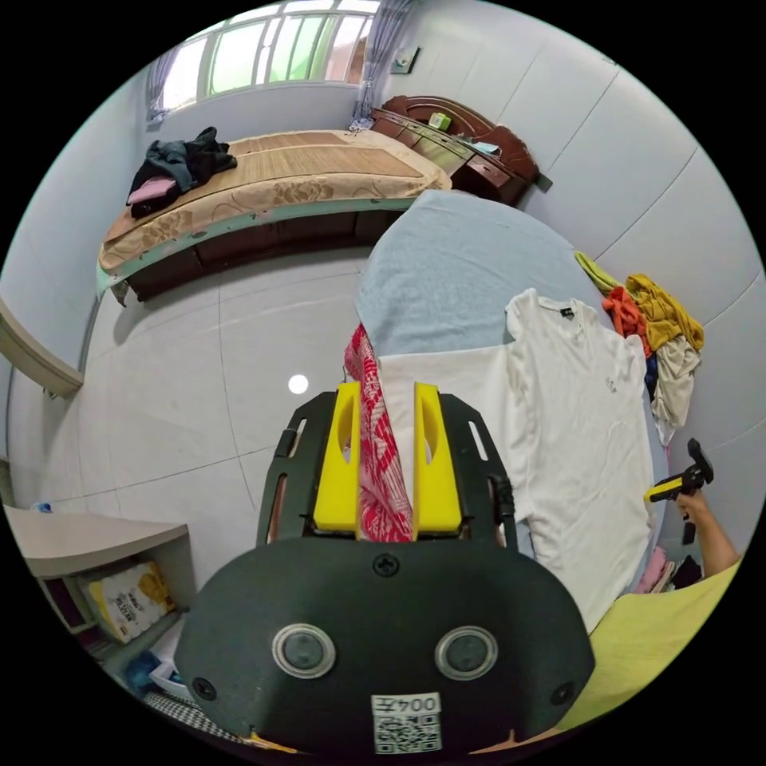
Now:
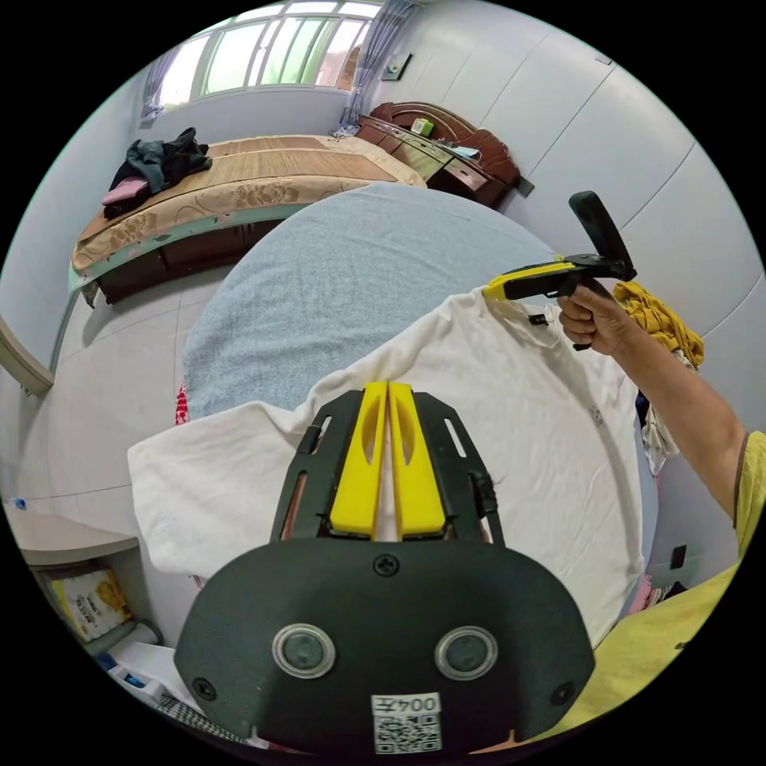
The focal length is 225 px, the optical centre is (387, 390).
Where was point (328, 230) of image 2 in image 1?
[424, 244]
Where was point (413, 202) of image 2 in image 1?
[468, 213]
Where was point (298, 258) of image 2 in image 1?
[415, 266]
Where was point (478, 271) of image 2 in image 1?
[524, 275]
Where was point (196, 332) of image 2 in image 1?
[367, 316]
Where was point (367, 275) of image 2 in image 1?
[462, 282]
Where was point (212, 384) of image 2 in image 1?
[393, 353]
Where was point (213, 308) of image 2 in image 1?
[372, 300]
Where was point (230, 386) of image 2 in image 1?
[406, 354]
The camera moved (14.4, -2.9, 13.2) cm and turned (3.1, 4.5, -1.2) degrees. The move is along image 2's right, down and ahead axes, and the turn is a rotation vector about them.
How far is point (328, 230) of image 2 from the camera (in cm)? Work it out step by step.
Same point in image 1: (424, 244)
Lens distortion: too large to triangulate
Depth ≈ 29.6 cm
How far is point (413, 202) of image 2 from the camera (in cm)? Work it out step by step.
Same point in image 1: (468, 213)
Lens distortion: too large to triangulate
Depth ≈ 44.2 cm
